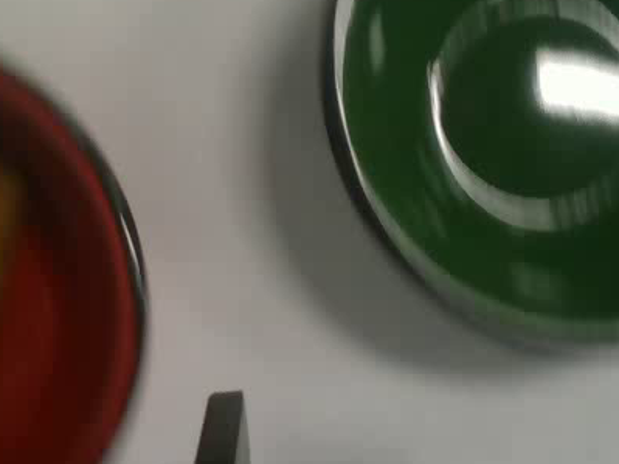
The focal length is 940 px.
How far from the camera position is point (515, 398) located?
12.72 inches

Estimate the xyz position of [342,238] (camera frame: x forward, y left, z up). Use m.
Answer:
(0.318, -0.011, -0.002)

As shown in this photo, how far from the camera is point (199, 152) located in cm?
31.4

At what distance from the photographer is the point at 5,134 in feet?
0.91

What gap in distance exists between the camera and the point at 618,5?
1.050ft

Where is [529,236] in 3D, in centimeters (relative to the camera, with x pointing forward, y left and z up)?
(31.1, -7.2, -0.2)

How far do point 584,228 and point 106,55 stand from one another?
0.554 ft

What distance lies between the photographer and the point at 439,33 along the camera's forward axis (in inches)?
12.35

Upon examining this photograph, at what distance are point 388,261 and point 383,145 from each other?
4.5cm

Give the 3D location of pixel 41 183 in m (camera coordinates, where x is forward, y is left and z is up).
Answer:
(0.284, 0.082, 0.015)

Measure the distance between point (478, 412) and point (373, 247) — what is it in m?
0.07

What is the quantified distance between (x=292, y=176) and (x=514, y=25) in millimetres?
90

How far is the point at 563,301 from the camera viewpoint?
289mm

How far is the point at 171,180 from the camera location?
313 millimetres

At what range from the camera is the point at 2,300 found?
0.29 meters

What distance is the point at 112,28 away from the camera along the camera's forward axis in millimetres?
314

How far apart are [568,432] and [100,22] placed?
0.21 metres

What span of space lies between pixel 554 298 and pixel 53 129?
0.518 feet
